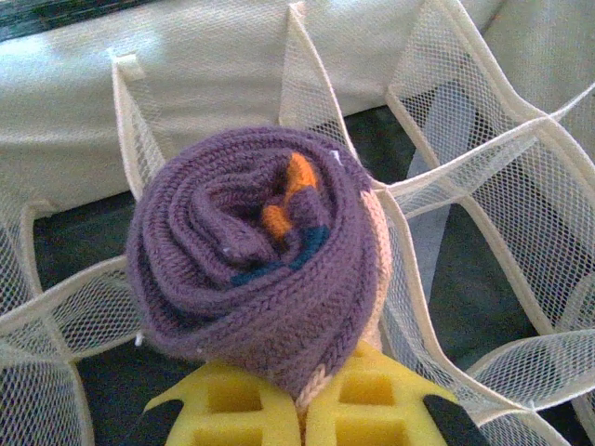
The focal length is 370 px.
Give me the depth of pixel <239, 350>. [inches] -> The camera is 2.4in from pixel <239, 350>.
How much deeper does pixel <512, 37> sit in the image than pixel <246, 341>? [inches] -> 5.0in, approximately.
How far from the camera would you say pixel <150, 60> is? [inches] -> 4.8in or so.
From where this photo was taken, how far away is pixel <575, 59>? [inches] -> Somewhere near 6.4in.
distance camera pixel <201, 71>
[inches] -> Approximately 5.2in.
